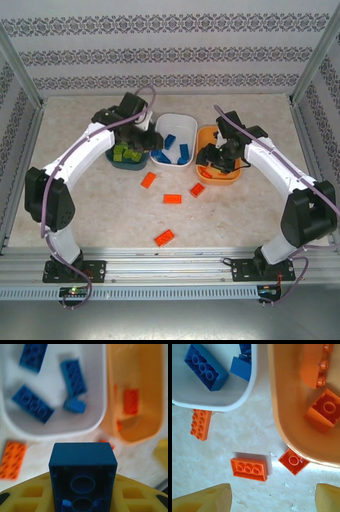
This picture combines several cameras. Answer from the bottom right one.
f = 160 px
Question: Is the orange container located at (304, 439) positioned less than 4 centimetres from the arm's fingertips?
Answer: No

